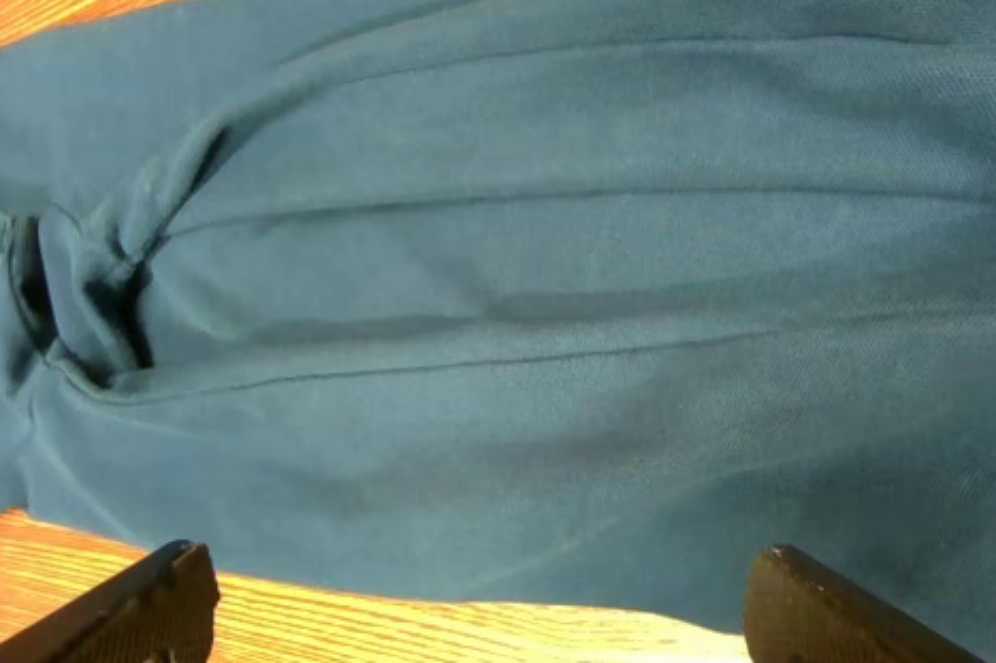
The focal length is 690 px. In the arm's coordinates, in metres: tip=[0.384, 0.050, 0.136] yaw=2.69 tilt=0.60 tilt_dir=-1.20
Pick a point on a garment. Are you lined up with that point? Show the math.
Garment: pixel (495, 273)
Going straight down, the gripper lands at: (681, 421)
Gap right in the image ~ -0.068 m
Gap up in the image ~ 0.049 m
Image right, in the arm's axes = (cos(yaw), sin(yaw)) = (cos(2.69), sin(2.69)) = (-0.900, 0.436)
Image up, in the arm's axes = (-sin(yaw), cos(yaw)) = (-0.436, -0.900)
Move = gap right * image right + gap up * image up = -0.068 * (-0.900, 0.436) + 0.049 * (-0.436, -0.900) = (0.040, -0.074) m
Target = tip + move = (0.384, 0.050) + (0.040, -0.074) = (0.424, -0.024) m
Distance to move = sqrt(0.040**2 + (-0.074)**2) = 0.084 m
Lined up (within 0.02 m)? 0.084 >= 0.02, so no
